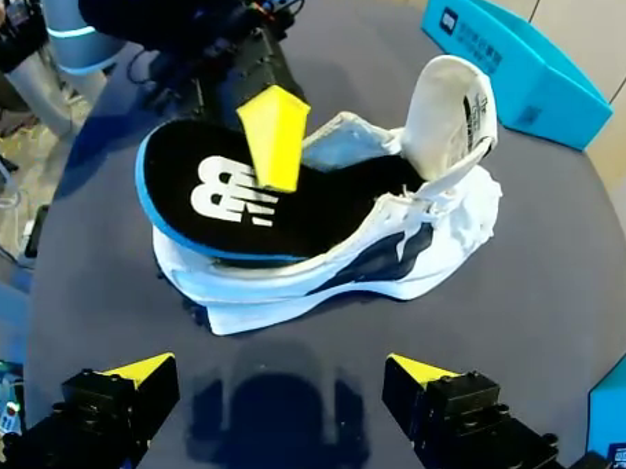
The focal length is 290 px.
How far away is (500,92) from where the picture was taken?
36.2 cm

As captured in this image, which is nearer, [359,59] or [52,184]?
[359,59]

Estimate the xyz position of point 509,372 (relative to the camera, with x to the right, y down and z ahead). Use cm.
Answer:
(19.5, 12.6, 20.8)

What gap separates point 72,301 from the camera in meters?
0.197

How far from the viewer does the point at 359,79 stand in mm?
373

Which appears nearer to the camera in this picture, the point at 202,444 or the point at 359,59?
the point at 202,444

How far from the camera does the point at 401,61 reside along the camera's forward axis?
419 mm

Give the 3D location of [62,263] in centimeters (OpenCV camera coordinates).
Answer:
(-25.2, 2.5, 21.1)

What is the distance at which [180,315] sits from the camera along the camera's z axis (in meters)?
0.208

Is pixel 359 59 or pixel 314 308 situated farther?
pixel 359 59

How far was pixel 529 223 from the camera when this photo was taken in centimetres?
29.0

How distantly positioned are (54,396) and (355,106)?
463mm

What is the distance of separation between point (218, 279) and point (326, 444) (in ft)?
0.495

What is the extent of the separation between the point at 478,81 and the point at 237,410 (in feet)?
0.821

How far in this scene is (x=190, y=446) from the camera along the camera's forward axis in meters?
0.161

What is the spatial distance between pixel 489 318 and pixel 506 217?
0.129m

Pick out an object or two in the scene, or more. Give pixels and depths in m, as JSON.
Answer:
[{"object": "shoe", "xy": [373, 262], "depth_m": 0.170}]

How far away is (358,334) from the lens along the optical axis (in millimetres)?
216
